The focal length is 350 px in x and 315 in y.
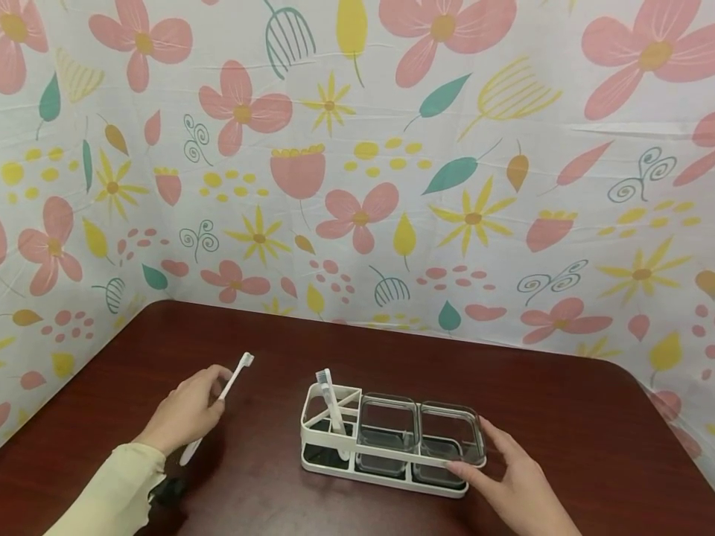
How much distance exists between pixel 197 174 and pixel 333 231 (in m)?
0.258

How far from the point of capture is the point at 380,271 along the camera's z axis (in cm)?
66.8

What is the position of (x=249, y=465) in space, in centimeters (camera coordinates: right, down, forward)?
(-15.4, 31.3, 49.0)

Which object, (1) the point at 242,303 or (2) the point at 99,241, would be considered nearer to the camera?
(2) the point at 99,241

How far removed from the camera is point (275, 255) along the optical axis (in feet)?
2.183

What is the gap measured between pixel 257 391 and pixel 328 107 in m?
0.520

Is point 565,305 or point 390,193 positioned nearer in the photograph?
point 390,193

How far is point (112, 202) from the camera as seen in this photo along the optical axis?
0.599 metres

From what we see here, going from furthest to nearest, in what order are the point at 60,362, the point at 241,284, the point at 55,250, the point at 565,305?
the point at 241,284, the point at 565,305, the point at 60,362, the point at 55,250

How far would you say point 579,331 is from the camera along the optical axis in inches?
27.97

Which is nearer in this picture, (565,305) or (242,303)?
(565,305)

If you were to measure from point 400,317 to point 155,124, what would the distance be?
0.596m

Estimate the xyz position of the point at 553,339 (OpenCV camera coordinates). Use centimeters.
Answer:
(37.7, 15.3, 73.1)

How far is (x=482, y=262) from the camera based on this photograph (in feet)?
2.007

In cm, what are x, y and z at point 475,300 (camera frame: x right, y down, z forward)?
(21.3, 6.5, 67.3)

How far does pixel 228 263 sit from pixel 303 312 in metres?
0.199

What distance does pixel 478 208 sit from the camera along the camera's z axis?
551 millimetres

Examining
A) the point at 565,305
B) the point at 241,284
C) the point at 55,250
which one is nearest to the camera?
the point at 55,250

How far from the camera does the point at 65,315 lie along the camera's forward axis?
50.7cm

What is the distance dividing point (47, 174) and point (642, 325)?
3.212 feet

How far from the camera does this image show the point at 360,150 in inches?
20.63

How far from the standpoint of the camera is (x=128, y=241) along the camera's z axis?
2.199 feet

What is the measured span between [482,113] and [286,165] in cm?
28.0
